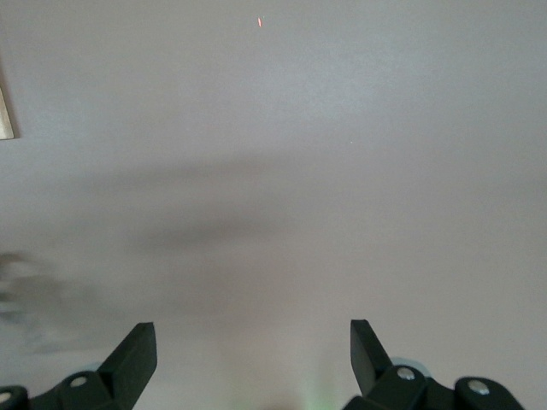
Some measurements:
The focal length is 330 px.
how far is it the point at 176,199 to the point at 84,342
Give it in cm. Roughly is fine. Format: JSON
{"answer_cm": 35}

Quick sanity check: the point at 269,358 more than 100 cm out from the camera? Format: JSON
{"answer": false}

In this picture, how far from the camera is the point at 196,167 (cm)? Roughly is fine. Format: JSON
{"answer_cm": 55}

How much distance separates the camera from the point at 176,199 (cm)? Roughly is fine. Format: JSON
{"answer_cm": 56}

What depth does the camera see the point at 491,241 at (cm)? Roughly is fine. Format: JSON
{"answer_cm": 58}

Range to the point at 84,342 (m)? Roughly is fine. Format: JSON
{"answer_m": 0.64}

